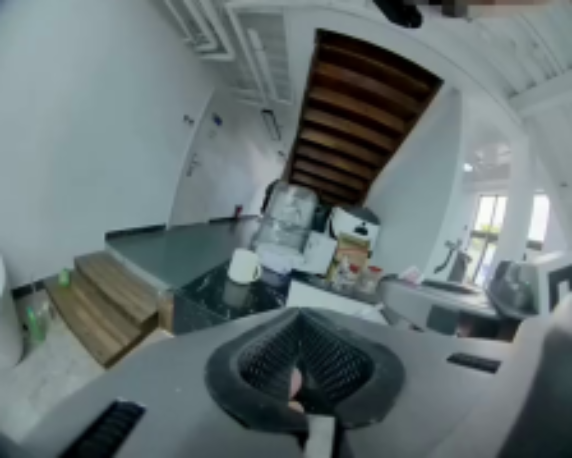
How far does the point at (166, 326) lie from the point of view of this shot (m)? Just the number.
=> 1.03
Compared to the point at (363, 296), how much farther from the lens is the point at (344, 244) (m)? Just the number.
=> 0.72
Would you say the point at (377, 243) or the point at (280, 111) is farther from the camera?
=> point at (280, 111)
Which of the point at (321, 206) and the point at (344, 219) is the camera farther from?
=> point at (321, 206)
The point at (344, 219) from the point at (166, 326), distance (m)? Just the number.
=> 1.93
